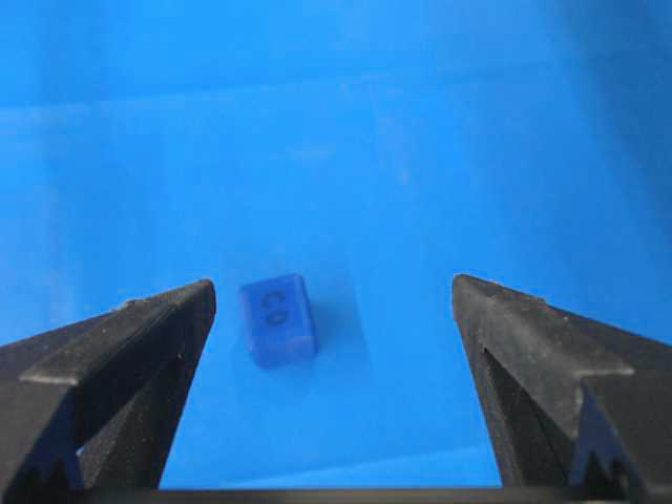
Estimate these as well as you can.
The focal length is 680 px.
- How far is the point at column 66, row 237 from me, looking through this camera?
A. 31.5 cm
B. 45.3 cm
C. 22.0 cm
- B
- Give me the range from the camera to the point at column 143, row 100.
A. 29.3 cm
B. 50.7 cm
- B
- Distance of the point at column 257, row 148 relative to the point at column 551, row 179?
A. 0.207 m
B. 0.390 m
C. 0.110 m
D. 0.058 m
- A
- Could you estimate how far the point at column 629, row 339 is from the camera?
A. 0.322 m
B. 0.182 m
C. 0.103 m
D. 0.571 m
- C
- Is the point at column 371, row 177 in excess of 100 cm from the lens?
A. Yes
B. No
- B
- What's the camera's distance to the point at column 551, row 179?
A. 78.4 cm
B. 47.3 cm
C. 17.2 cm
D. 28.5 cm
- B
